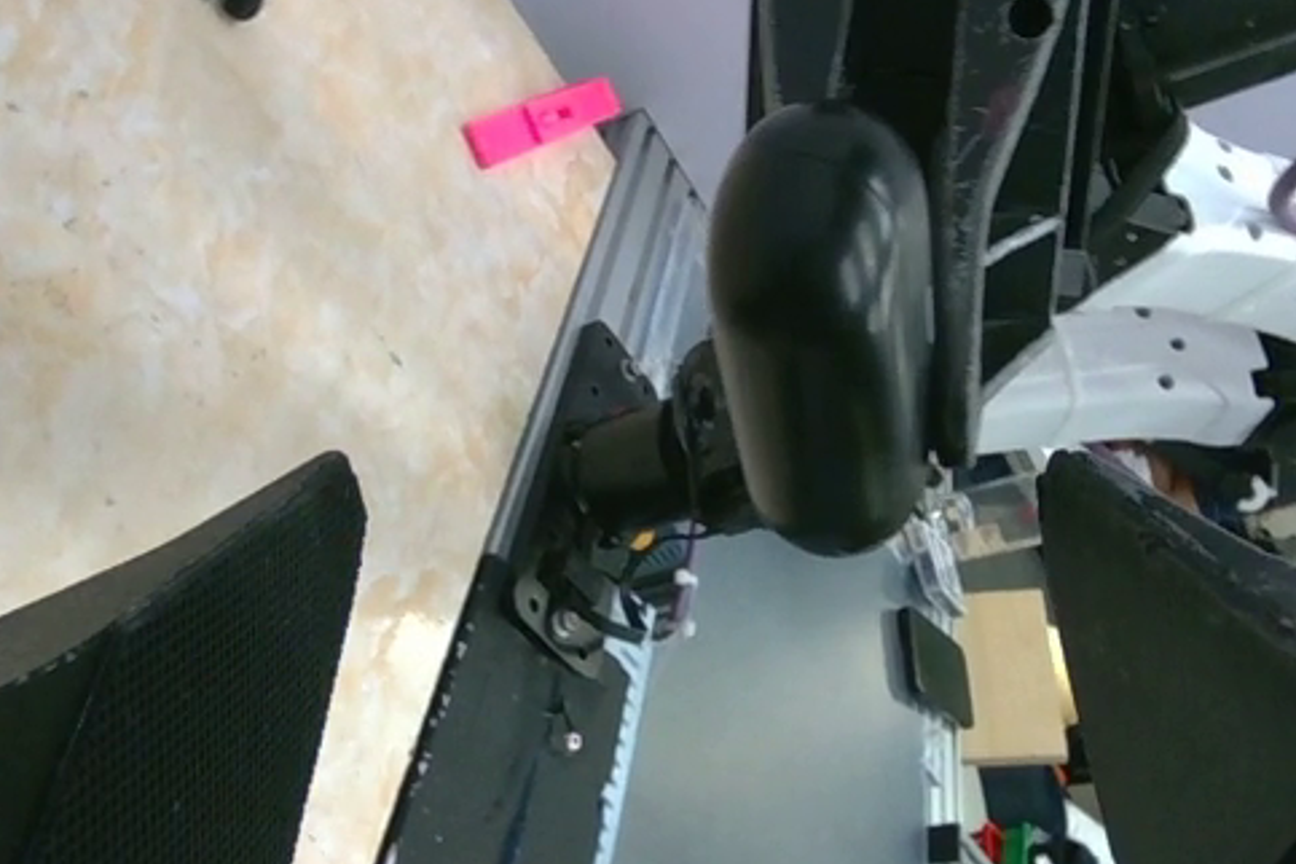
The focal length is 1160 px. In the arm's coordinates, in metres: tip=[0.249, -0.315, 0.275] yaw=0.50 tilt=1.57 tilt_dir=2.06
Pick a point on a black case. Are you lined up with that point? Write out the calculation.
Black case: at (819, 334)
Going straight down, the gripper lands at: (703, 480)
Error right in the picture ≈ -0.013 m (as if seen from straight overhead; perspective puts the point's pixel right of the landing spot)
Error up in the picture ≈ 0.005 m
Picture right, in the arm's axes = (cos(yaw), sin(yaw)) = (cos(0.50), sin(0.50)) = (0.878, 0.479)
Picture up, in the arm's axes = (-sin(yaw), cos(yaw)) = (-0.479, 0.878)
Move = error right · picture right + error up · picture up = -0.013 · (0.878, 0.479) + 0.005 · (-0.479, 0.878) = (-0.014, -0.002) m
New position = tip + move = (0.249, -0.315) + (-0.014, -0.002) = (0.235, -0.317) m
Length of the move = √((-0.014)² + (-0.002)²) = 0.014 m
Lined up (within 0.02 m)? 0.014 < 0.02, so yes
